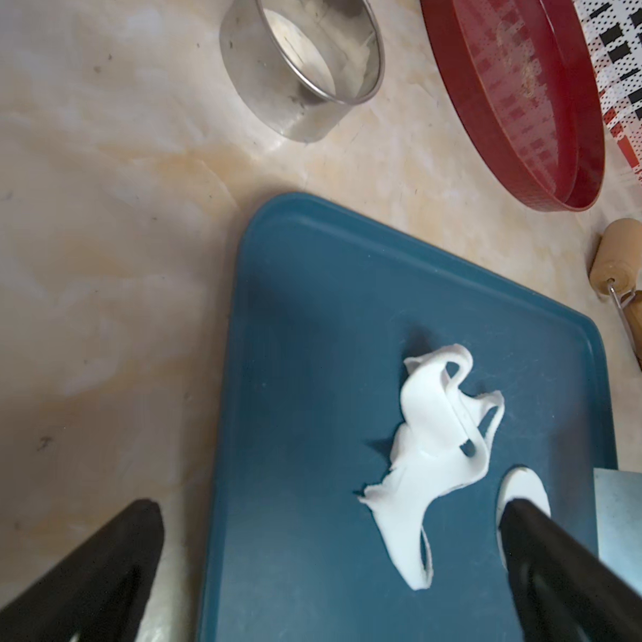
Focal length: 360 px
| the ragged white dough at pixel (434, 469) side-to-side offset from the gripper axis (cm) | right: 6 |
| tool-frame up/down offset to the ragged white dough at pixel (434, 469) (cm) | down: 6 |
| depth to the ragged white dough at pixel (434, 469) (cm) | 19 |
